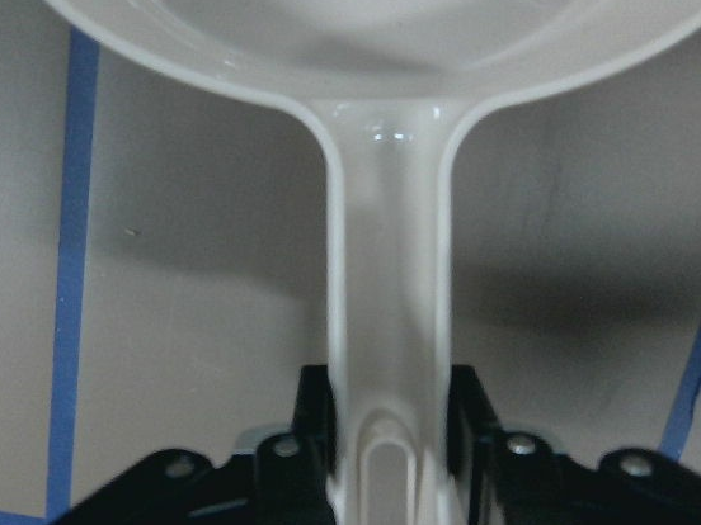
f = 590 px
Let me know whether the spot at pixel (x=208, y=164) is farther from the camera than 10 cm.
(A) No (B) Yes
B
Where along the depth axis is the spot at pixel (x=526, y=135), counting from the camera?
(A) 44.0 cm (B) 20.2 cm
B
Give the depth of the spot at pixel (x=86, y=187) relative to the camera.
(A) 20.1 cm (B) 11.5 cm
A
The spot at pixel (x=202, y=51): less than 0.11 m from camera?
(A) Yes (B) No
B
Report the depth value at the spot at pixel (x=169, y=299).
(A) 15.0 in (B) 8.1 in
B
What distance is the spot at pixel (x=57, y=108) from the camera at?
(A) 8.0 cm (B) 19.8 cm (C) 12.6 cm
B
